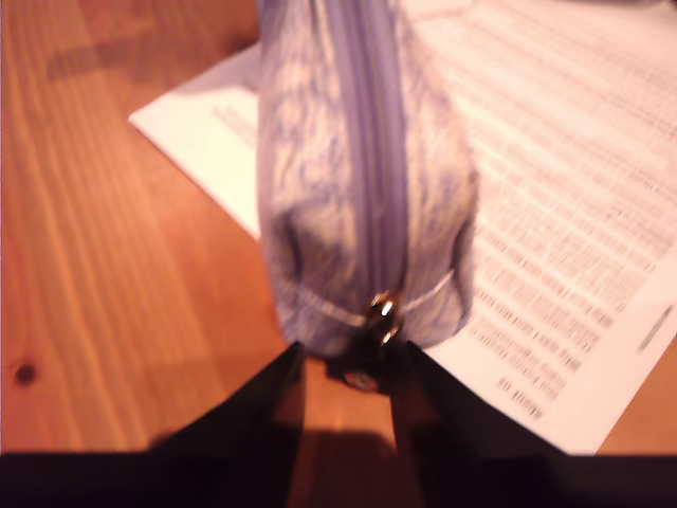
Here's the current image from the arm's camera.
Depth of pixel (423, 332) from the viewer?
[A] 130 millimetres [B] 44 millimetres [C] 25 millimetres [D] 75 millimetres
A
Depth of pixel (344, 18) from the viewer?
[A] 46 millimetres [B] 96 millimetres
B
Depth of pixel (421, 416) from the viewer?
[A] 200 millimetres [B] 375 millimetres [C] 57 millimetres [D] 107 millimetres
D
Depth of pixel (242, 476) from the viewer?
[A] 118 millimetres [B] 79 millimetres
B
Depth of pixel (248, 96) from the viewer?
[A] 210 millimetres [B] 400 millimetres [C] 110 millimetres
A
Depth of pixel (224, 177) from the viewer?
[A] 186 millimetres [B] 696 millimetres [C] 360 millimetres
A
